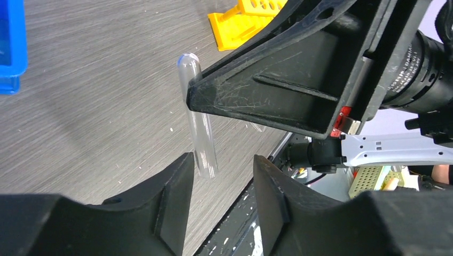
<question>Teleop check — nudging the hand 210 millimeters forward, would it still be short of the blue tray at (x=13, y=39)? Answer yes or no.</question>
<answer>no</answer>
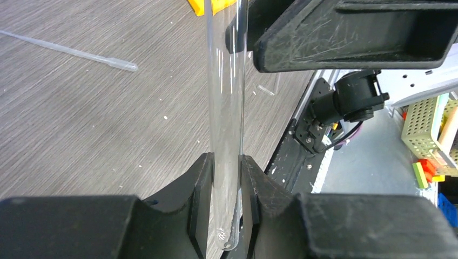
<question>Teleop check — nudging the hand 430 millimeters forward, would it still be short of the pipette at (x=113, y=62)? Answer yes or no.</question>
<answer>no</answer>
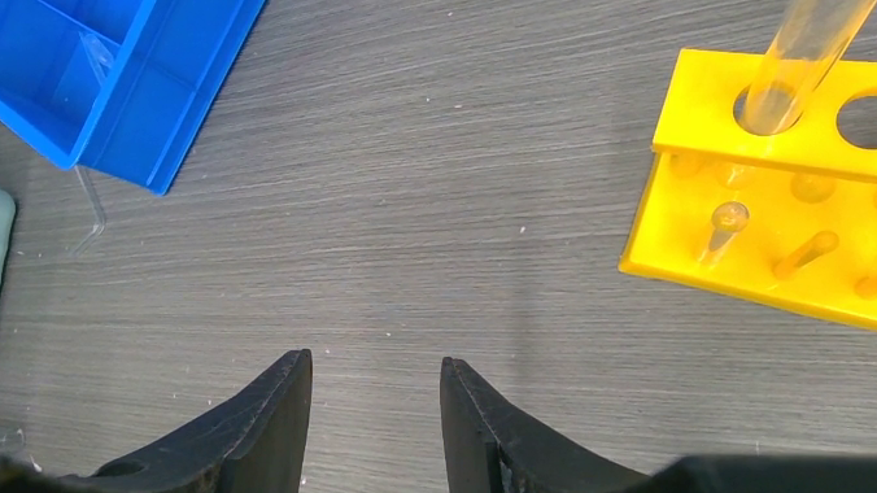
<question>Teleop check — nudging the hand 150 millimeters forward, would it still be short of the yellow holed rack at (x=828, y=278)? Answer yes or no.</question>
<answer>no</answer>
